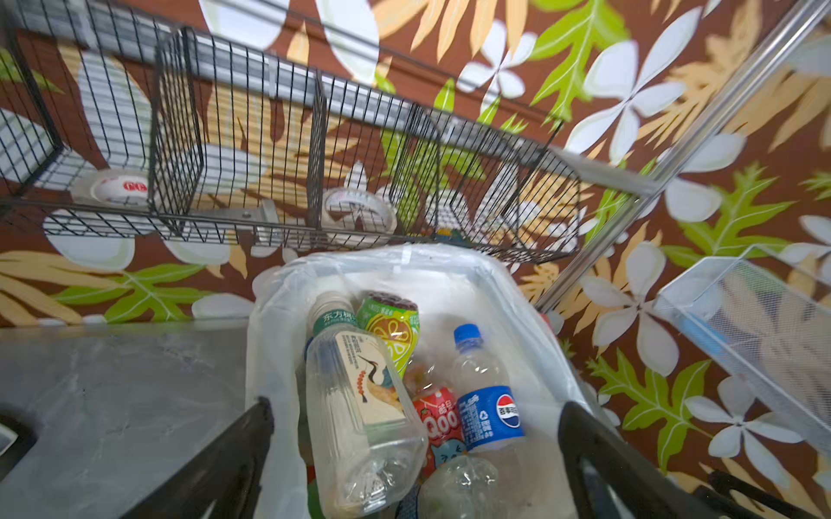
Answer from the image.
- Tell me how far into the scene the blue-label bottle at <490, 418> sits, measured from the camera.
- ~10.3 inches
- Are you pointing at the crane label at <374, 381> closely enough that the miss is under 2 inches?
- no
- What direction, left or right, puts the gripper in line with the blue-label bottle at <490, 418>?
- right
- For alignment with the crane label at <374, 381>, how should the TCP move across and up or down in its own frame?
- left: 1.0 inches, down: 2.4 inches
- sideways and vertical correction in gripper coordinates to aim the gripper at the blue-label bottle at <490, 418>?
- right: 2.7 inches, down: 6.0 inches
